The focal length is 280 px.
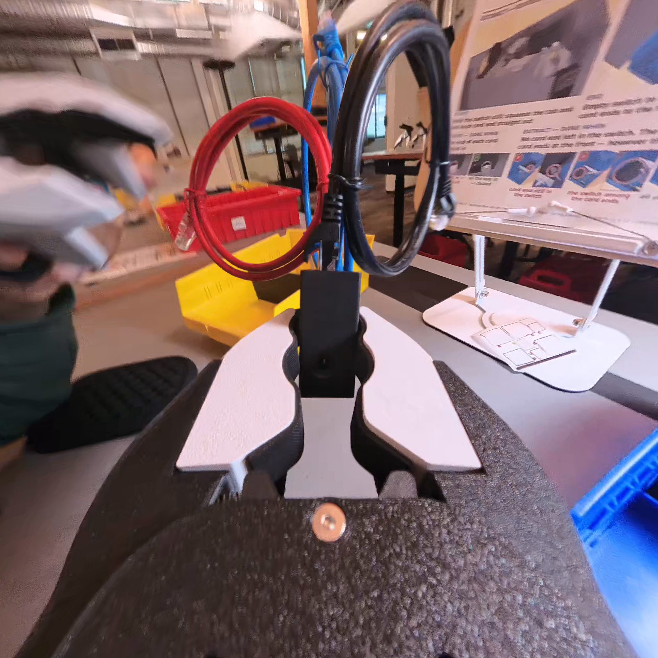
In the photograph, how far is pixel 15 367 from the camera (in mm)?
230

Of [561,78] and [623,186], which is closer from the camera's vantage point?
[623,186]

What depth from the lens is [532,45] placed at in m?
0.280

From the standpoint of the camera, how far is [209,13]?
4176mm

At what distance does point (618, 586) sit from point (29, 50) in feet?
24.086

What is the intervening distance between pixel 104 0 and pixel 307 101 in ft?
20.408

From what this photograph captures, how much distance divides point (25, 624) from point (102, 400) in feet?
0.680

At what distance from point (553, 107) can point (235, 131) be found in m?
0.325

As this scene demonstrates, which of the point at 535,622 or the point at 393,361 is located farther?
the point at 393,361

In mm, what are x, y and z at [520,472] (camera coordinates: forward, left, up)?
(61, -42, -32)

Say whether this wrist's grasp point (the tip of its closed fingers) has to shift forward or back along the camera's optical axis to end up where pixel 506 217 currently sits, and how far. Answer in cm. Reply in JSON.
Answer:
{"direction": "forward", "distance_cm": 17.3}

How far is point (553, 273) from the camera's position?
141.1 cm

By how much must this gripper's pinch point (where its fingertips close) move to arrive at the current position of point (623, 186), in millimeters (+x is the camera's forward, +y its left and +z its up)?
(101, -262, 118)

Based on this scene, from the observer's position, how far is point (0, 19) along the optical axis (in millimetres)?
3505

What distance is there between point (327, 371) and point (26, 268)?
18.6cm

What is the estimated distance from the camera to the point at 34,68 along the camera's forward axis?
425.5cm

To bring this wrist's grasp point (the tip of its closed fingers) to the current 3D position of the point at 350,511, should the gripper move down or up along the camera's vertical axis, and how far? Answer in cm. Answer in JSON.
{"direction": "down", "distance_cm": 4.2}

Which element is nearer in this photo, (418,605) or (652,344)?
(418,605)

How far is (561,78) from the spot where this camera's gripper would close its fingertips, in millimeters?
347

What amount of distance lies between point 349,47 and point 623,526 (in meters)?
6.601

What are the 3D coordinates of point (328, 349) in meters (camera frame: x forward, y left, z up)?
(0.113, 0.000, -0.008)

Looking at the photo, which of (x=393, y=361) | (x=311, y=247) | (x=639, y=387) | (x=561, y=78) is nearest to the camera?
(x=393, y=361)

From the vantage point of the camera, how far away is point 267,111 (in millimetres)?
127

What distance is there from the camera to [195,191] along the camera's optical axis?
5.69 inches

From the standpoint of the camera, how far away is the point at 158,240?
96.8cm

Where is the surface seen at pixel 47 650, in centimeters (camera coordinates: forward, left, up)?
(3.9, 4.0, -4.6)

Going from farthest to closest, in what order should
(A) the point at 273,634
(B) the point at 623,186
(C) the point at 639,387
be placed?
(C) the point at 639,387, (B) the point at 623,186, (A) the point at 273,634
